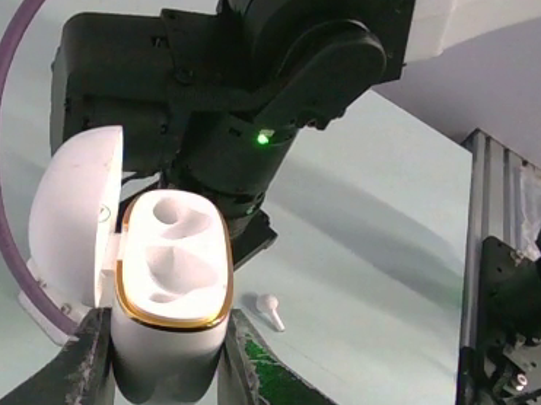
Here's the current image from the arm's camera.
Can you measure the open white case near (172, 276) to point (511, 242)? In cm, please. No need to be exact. 69 cm
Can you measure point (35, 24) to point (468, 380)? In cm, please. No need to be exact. 51 cm
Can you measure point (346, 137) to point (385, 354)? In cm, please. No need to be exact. 27 cm
